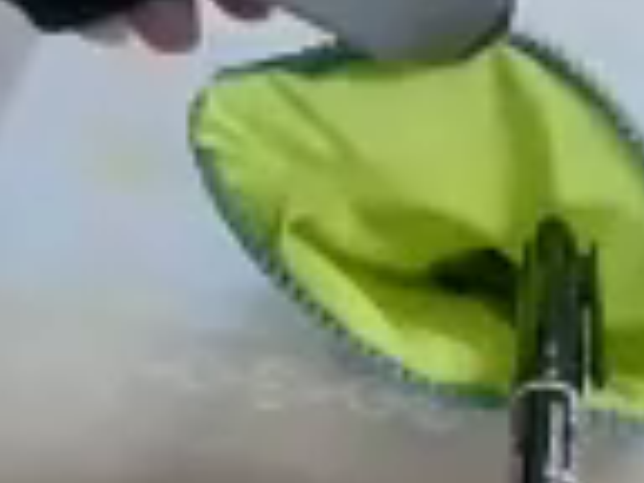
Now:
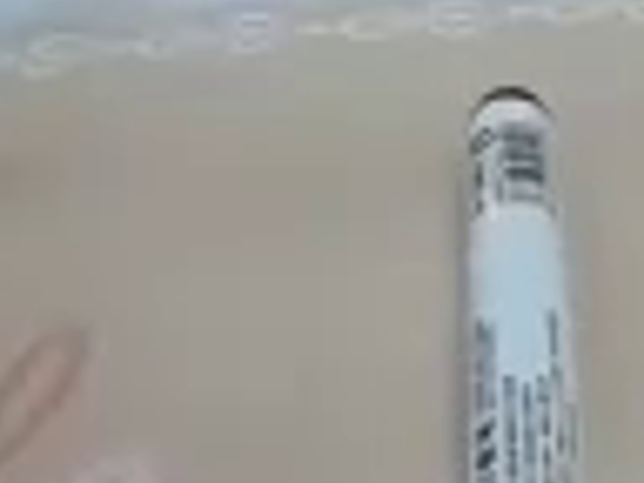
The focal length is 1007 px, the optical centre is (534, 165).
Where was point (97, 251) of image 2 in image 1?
out of view
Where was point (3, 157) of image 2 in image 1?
out of view
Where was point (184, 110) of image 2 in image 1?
out of view
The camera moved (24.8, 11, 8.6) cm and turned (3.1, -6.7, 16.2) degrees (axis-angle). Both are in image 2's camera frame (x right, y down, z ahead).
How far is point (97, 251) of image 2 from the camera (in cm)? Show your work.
Match in image 1: out of view, so can't triangulate
Depth by eye ≈ 18.2 cm
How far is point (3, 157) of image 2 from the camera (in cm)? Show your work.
Match in image 1: out of view, so can't triangulate
Depth by eye ≈ 20.6 cm
